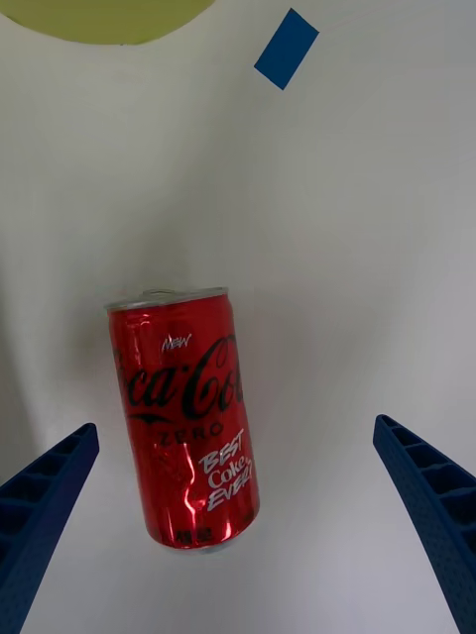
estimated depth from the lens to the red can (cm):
15
